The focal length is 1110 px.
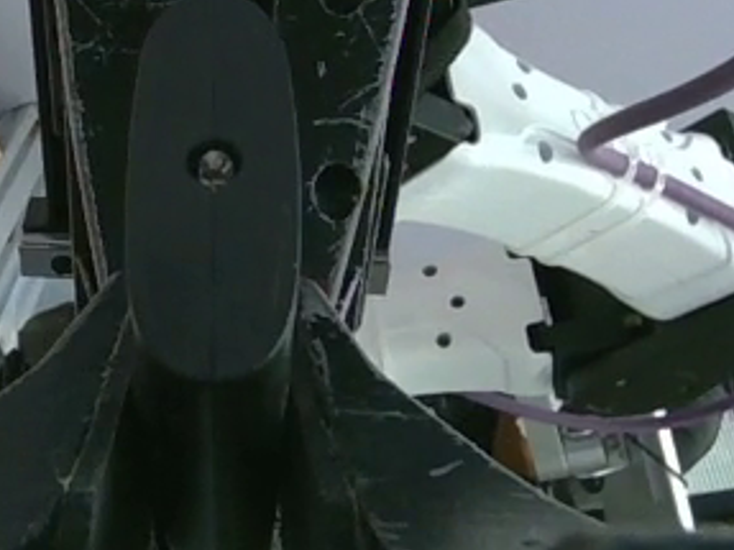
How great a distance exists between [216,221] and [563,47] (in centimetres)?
72.3

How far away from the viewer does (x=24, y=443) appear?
0.292 feet

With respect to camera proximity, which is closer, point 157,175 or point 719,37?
point 157,175

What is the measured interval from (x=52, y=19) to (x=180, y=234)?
0.336 ft

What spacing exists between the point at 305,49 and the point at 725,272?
31.8cm

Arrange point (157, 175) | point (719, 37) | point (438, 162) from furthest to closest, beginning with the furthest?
point (719, 37) > point (438, 162) > point (157, 175)

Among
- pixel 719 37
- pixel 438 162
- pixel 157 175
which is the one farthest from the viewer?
pixel 719 37

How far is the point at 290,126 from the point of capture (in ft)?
0.323

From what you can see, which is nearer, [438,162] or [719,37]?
[438,162]

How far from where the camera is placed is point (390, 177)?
0.726 feet

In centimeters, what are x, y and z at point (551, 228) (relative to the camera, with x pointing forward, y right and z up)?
(41.4, 6.5, 1.8)

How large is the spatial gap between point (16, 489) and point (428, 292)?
45.4 centimetres

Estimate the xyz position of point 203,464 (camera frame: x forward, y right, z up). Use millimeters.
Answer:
(105, -16, -18)

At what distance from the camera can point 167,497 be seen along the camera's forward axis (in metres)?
0.113

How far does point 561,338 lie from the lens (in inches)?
20.49

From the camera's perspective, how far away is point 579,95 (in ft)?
1.356

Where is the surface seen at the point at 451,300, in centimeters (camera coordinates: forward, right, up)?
(53.1, 3.7, -1.1)

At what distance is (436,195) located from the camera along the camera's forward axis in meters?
0.369

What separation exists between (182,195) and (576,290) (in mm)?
433

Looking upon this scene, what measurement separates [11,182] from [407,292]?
1.202 feet

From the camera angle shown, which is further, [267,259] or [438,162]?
[438,162]

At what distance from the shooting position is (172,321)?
0.094m

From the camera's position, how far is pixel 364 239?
0.707 ft
